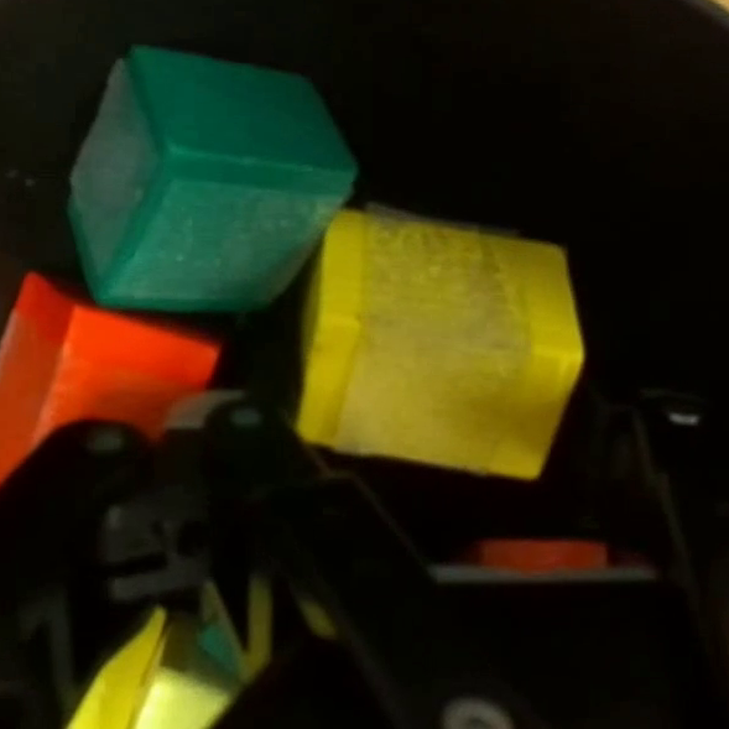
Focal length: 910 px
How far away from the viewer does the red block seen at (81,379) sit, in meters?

roughly 0.136 m

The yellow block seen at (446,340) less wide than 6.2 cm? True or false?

true

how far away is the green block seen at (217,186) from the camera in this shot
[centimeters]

roughly 12.5 cm

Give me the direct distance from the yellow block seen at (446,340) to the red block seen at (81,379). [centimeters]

roughly 5.5 cm

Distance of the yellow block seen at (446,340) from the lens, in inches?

roughly 5.4 in

